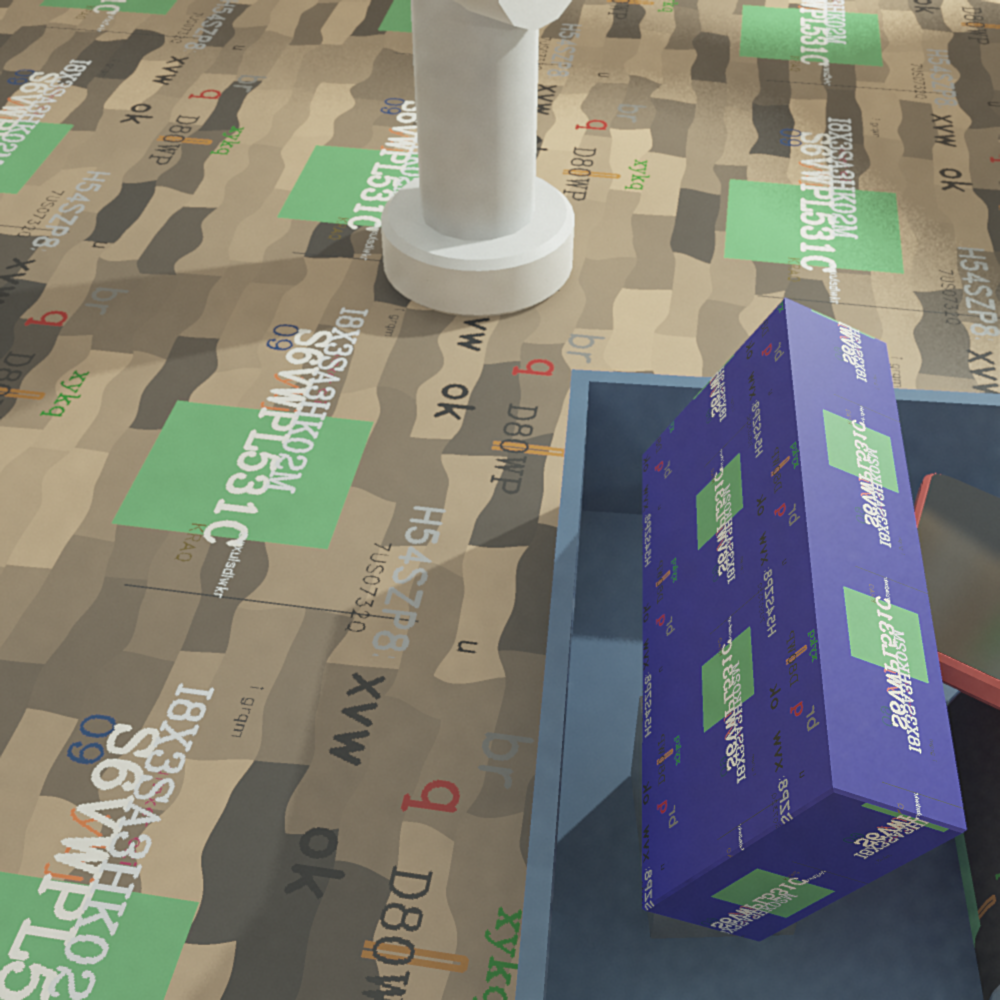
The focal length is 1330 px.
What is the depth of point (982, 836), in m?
0.408
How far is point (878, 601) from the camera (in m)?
0.360
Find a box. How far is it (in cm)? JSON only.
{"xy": [787, 639], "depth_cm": 35.4}
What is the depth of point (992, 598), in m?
0.422
